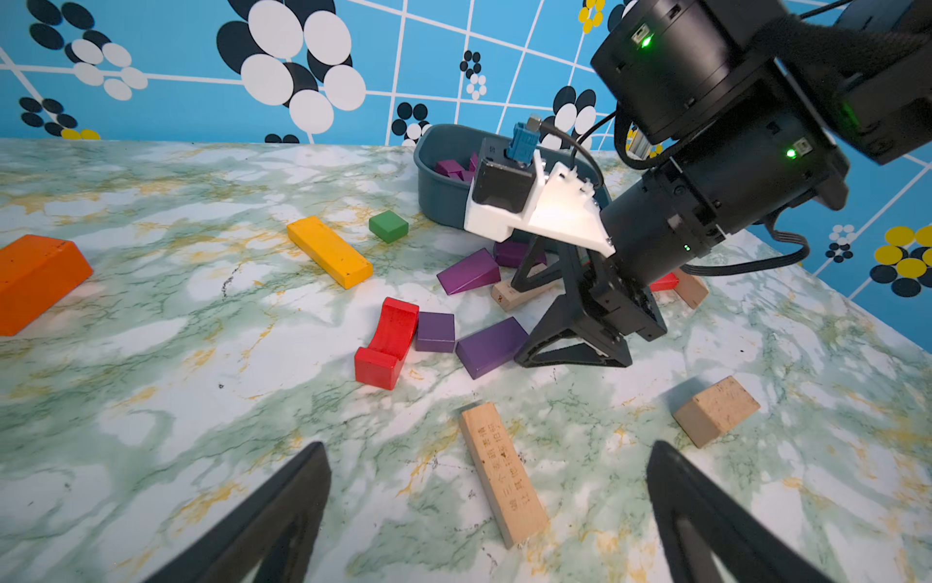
What's the actual width across the tan bar at (x=502, y=473)?
=> roughly 28 mm
What distance separates the green cube from the camera?
=> Maybe 353 mm.
Edge to edge, how wide is the yellow bar at (x=330, y=250)?
=> Something like 32 mm.
Guess how far the tan bar at (x=502, y=473) is from the lens.
=> Somewhere near 203 mm.
